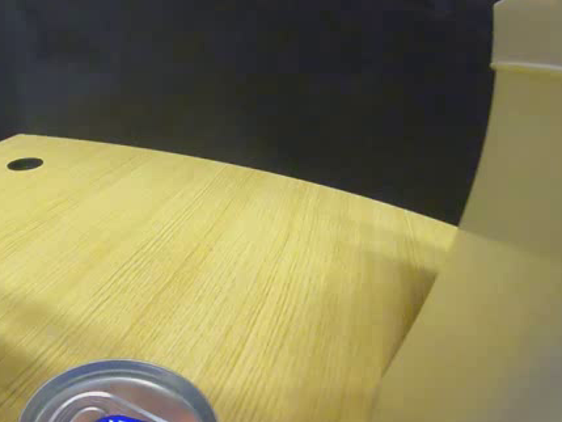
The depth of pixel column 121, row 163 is 21.6 inches.
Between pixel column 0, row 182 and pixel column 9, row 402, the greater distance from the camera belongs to pixel column 0, row 182.
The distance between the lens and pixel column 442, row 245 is 20.3 inches.
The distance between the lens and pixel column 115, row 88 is 21.4 inches.
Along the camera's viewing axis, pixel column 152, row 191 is 19.2 inches out.
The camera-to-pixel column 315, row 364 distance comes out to 11.4 inches.
